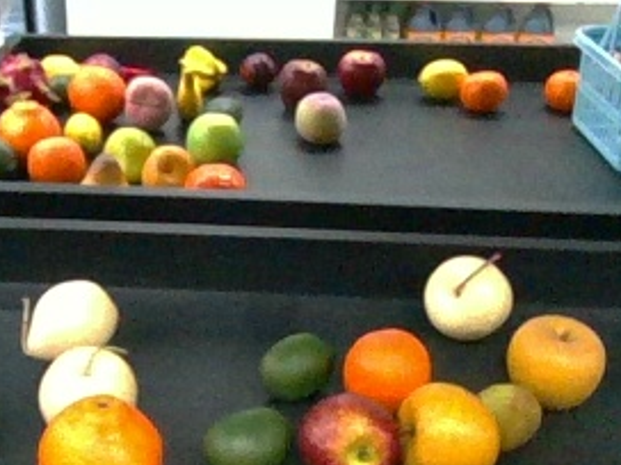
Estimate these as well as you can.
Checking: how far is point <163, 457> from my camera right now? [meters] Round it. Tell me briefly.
Roughly 0.77 meters from the viewpoint.
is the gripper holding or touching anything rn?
No gripper is visible in the frame, so nothing can be seen being held or touched.
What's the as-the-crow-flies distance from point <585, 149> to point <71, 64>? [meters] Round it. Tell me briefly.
Roughly 0.93 meters.
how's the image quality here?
It's grainy and a bit soft, with low-res detail and a blown-out bright area at the top.
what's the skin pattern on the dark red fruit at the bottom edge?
mottled red with yellowish streaks
